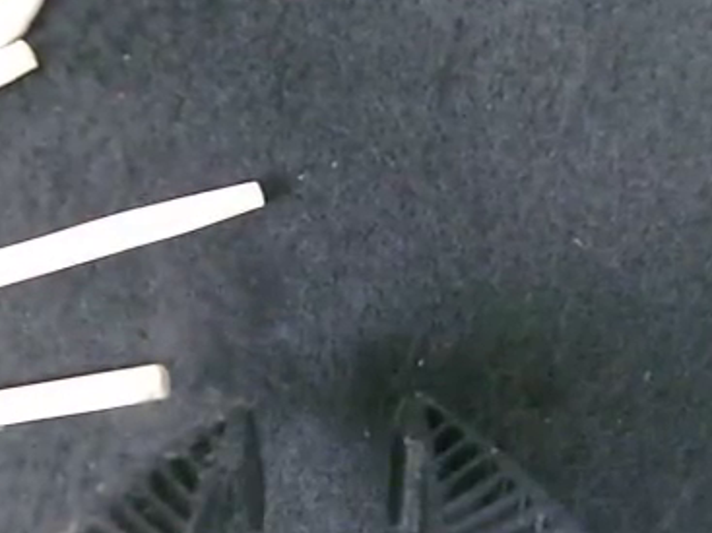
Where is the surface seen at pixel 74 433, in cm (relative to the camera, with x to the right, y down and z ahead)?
(-4.7, 2.8, 14.5)

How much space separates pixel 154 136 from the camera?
144 millimetres

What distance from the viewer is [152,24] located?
14.4cm

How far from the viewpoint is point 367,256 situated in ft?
0.462

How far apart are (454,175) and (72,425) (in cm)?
7.6

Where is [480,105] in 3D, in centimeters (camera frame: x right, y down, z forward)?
(1.9, -2.5, 13.9)

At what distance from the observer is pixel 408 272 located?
0.460ft

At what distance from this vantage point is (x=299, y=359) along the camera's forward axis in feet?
0.466

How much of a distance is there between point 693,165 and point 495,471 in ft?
0.189

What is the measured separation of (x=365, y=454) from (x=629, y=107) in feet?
0.221

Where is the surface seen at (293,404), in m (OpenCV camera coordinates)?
(-0.010, 0.022, 0.142)

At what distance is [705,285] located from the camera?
0.136m

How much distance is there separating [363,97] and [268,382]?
0.048 metres

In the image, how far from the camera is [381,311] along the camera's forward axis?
141 millimetres

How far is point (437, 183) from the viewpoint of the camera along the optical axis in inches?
5.51

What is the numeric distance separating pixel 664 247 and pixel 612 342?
1.6 cm

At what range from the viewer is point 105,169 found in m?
0.145

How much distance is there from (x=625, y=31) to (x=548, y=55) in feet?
0.038
